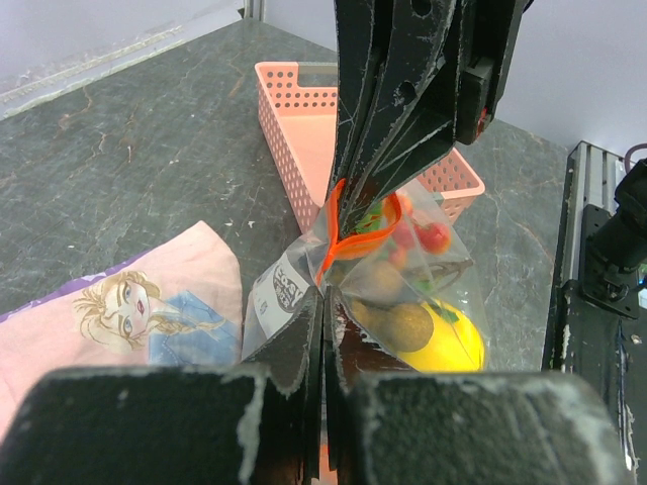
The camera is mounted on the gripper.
Query: Estimate depth: the point at (290, 325). [millimeters]
Result: 103
Query: Give me the depth of the point at (117, 424). [millimeters]
Result: 31
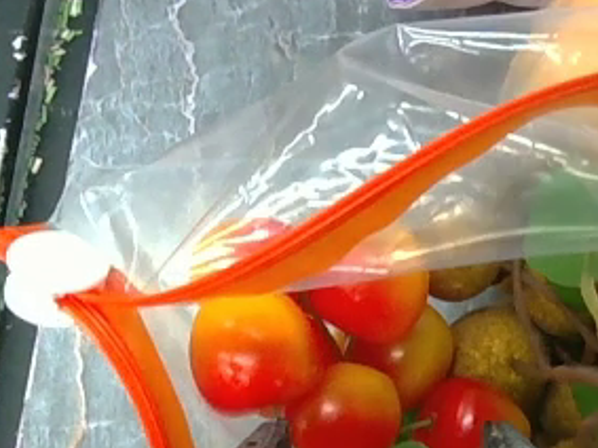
Query: Estimate depth: the point at (594, 349). [millimeters]
Result: 176
Query: Give me the depth of the point at (580, 358). [millimeters]
Result: 184
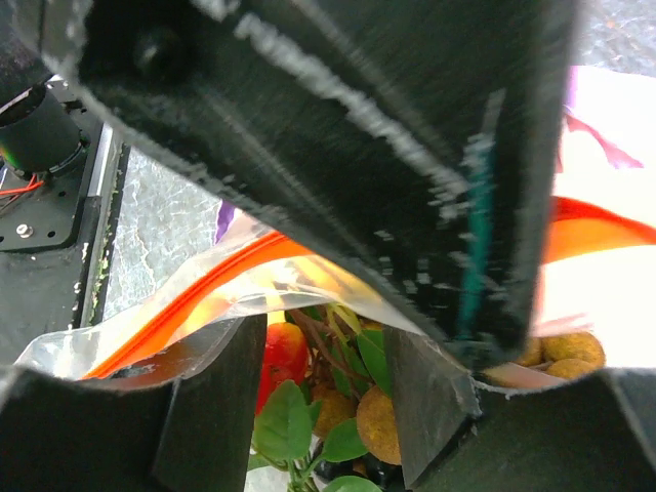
Query: Estimate depth: the point at (14, 255). [millimeters]
Result: 317
Query: Give me the depth of the point at (242, 285). [millimeters]
Result: 98
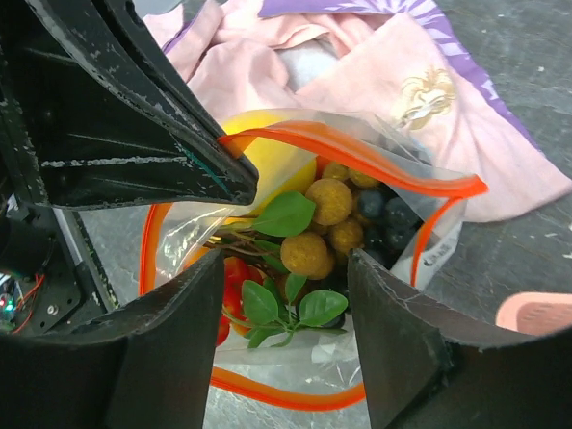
Query: Estimate depth: the point at (301, 228). [millimeters]
Result: 210
Query: Give me the depth of the point at (178, 13). [millimeters]
Result: 481
